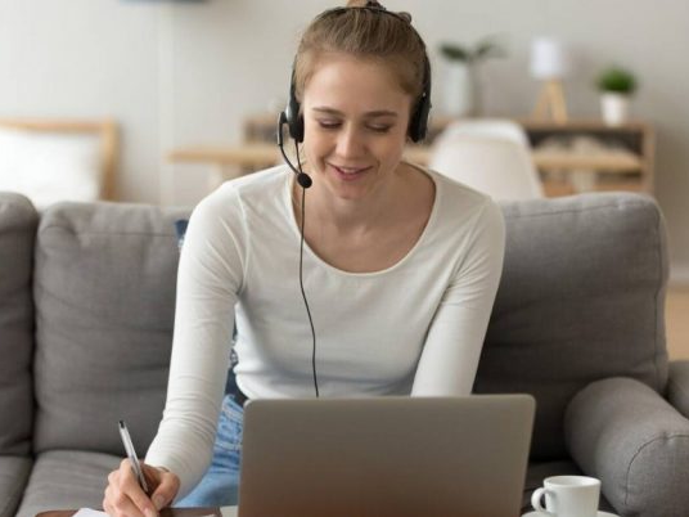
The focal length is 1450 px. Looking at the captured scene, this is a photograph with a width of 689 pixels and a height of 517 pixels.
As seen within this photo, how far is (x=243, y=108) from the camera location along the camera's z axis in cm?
750

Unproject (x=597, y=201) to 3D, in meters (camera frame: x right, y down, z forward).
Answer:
(0.45, -0.10, 2.56)

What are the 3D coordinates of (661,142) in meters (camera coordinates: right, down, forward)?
(1.64, -0.60, 7.48)

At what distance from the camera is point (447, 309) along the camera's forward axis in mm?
2183

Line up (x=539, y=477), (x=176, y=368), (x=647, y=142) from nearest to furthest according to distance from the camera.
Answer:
(x=176, y=368)
(x=539, y=477)
(x=647, y=142)

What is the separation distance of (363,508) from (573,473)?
0.78 meters

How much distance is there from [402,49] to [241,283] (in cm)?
42

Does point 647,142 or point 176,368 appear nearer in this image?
point 176,368

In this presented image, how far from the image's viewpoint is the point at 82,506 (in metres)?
2.28

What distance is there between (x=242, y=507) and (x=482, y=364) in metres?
0.89

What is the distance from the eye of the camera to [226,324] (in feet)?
6.84

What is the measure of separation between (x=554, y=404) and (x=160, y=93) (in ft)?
17.4

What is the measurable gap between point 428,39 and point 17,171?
219 cm

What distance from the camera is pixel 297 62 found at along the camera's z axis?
2.10 metres

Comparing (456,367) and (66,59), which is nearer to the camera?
(456,367)

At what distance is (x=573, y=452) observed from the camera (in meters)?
2.37

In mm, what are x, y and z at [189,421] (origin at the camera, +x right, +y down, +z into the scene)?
(-212, 223, 1982)

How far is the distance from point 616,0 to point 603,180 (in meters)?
0.97

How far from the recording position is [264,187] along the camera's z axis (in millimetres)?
2217

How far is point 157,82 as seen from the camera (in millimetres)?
7497

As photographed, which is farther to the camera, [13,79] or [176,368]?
[13,79]

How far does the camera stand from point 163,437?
6.41 feet

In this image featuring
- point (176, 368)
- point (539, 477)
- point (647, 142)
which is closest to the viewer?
point (176, 368)
